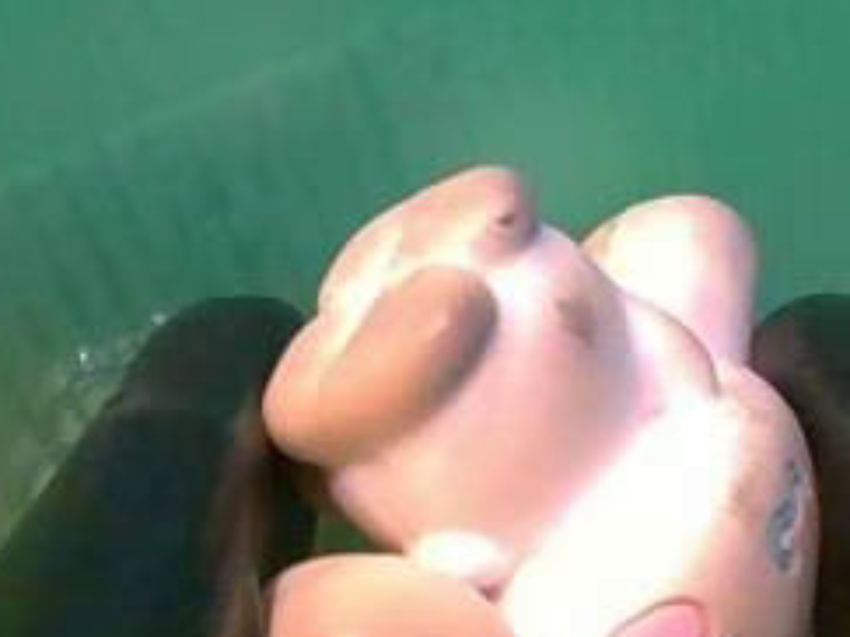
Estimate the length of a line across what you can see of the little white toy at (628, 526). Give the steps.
True span ≈ 2.5 cm
Edge pixels: (362, 526), (816, 526)
Span in pixels = 816 − 362 = 454 px
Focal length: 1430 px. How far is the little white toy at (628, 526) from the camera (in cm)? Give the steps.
Distance = focal length × true span / span in pixels = 1430 × 2.5 / 454 = 7.9 cm
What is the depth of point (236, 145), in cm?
10.3
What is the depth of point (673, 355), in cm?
8.3
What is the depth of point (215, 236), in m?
0.106
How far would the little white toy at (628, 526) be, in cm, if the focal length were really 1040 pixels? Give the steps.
Distance = focal length × true span / span in pixels = 1040 × 2.5 / 454 = 5.7 cm
